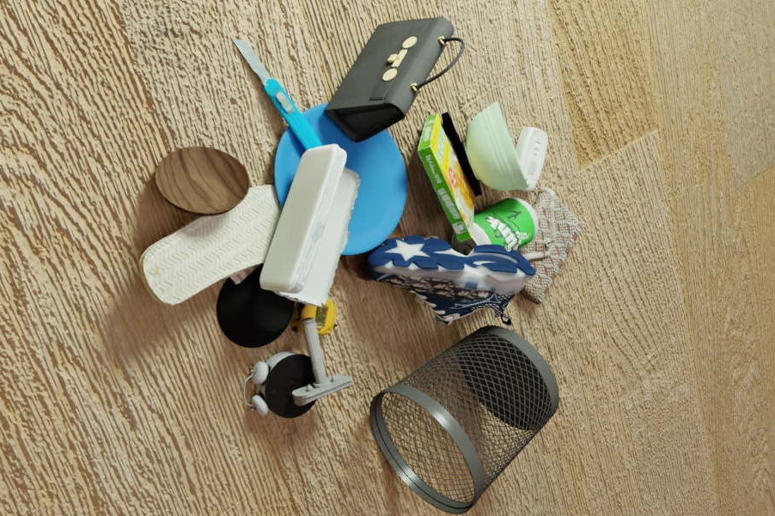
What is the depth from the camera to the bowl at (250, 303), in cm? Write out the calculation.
Opposite edges: (225, 281), (276, 338)
Actual span across the line of sight ≈ 10.8 cm
Apparent span = sqrt((276 - 225)^2 + (338 - 281)^2) = 76 px
Focal length ≈ 790 px
Depth = focal length * actual span / apparent span = 790 * 10.8 / 76 = 112.3 cm
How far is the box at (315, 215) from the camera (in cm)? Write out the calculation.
Opposite edges: (339, 146), (287, 298)
Actual span across the line of sight ≈ 21.6 cm
Apparent span = sqrt((339 - 287)^2 + (298 - 146)^2) = 161 px
Depth = focal length * actual span / apparent span = 790 * 21.6 / 161 = 106.0 cm
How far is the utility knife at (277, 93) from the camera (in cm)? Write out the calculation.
Opposite edges: (238, 39), (314, 147)
Actual span across the line of sight ≈ 18.5 cm
Apparent span = sqrt((314 - 238)^2 + (147 - 39)^2) = 132 px
Depth = focal length * actual span / apparent span = 790 * 18.5 / 132 = 110.7 cm
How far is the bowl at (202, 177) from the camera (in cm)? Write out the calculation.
Opposite edges: (154, 181), (249, 181)
Actual span across the line of sight ≈ 12.3 cm
Apparent span = 249 - 154 = 95 px
Depth = focal length * actual span / apparent span = 790 * 12.3 / 95 = 102.3 cm
